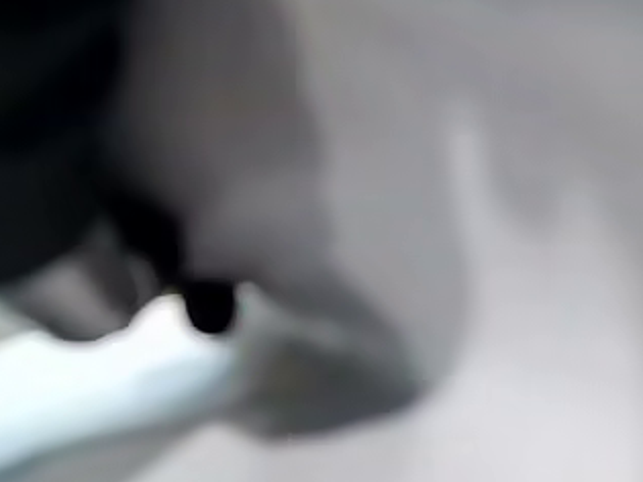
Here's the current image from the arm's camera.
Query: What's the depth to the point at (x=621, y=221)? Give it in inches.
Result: 3.0
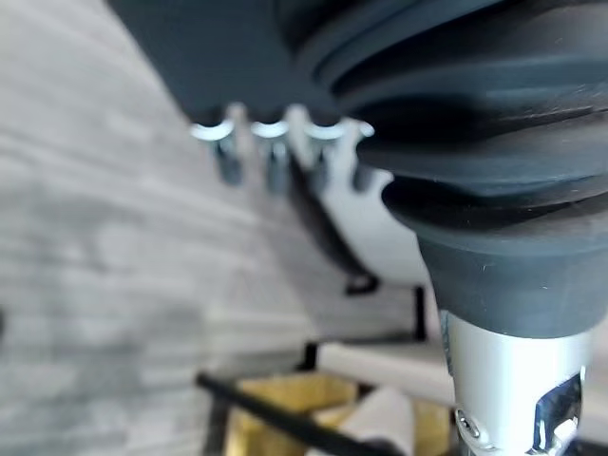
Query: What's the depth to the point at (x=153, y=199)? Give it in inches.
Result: 22.6
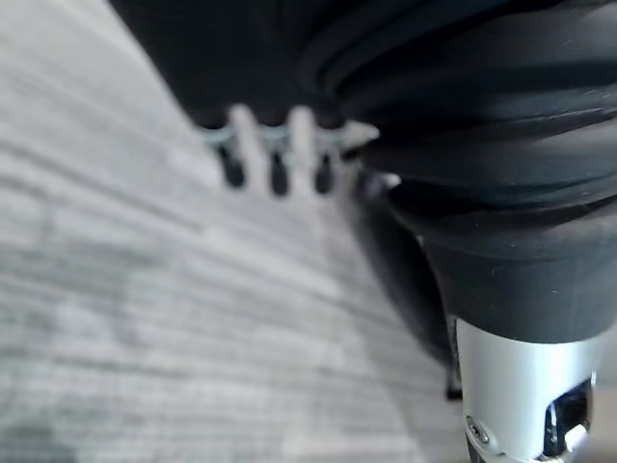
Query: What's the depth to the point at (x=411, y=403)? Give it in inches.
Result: 22.9
